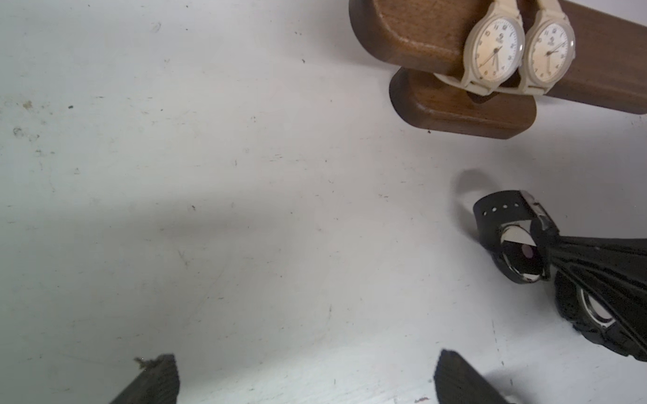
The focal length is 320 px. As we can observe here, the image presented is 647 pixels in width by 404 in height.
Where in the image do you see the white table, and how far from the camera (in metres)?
(108, 157), 0.164 metres

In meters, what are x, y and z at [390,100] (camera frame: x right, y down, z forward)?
(0.050, -0.073, 0.241)

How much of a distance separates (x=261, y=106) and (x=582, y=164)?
11.66 inches

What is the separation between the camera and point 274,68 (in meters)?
0.212

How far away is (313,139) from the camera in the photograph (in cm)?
21.0

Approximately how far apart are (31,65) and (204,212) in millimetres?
119

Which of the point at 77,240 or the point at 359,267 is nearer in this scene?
the point at 77,240

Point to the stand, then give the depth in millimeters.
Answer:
[625, 58], 207 millimeters

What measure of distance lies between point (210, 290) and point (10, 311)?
0.282ft

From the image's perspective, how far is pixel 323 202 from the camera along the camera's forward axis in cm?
20.2

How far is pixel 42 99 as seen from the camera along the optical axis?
0.159 meters

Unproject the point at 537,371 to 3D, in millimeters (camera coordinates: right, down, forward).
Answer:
(147, 109, 229)

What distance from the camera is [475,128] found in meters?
0.249

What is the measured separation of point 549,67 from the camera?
6.87 inches

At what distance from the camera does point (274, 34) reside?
0.219 m

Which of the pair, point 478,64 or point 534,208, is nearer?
point 478,64

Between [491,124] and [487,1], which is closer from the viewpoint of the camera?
[487,1]

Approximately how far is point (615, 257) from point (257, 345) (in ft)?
0.661

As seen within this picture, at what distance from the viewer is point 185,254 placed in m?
0.167
